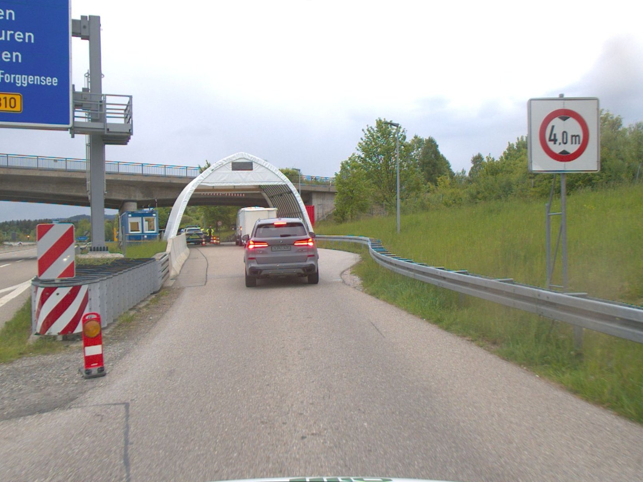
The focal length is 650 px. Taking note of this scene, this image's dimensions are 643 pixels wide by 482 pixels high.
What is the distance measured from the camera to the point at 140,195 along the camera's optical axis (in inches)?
2554

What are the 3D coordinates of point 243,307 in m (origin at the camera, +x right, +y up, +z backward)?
(-1.64, -1.34, -13.59)

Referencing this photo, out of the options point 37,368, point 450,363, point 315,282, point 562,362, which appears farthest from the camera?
point 315,282

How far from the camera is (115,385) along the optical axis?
6.96m

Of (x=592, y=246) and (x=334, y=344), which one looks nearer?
(x=334, y=344)

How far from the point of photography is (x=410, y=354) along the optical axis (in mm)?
7937

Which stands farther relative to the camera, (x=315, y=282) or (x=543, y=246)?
(x=315, y=282)

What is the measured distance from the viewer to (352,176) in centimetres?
6008

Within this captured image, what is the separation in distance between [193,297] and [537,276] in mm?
8285

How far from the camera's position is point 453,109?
31.1 ft

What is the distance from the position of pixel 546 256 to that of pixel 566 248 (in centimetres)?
116

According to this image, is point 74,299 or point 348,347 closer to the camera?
point 348,347

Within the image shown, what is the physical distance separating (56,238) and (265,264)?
7.49m

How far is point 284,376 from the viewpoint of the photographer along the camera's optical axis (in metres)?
6.97

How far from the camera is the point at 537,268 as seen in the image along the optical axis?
37.7 ft

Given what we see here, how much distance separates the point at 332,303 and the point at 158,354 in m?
5.66

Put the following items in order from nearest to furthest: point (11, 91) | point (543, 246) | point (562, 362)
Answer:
point (562, 362), point (543, 246), point (11, 91)

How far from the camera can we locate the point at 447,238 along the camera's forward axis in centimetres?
2317

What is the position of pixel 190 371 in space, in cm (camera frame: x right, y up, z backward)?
(-152, -144, -747)

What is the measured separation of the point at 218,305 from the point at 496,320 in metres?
6.66

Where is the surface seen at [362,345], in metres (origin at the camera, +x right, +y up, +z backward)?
(0.55, -1.33, -8.70)

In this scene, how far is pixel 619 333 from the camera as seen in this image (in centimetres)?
626

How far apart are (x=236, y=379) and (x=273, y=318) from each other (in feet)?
15.4
